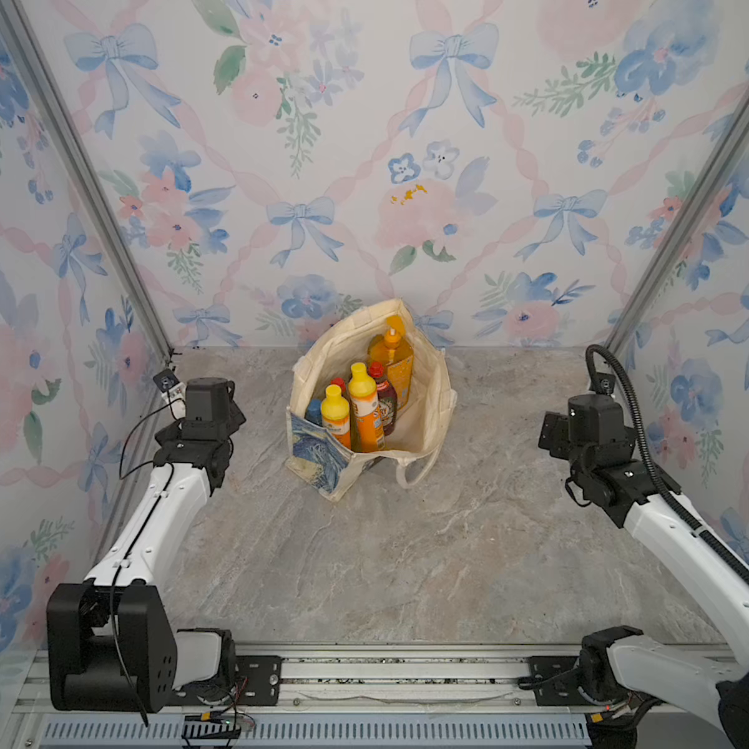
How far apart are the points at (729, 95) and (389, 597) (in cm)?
106.8
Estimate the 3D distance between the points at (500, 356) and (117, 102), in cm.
98.6
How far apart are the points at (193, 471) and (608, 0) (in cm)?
92.6
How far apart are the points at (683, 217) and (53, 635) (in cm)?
122.8
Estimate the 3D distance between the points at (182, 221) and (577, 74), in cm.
79.4
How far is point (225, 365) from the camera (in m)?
1.204
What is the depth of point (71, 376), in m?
0.870
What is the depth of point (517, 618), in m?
0.824
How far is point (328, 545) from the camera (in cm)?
90.7
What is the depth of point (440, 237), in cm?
102.6
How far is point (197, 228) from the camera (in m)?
1.006
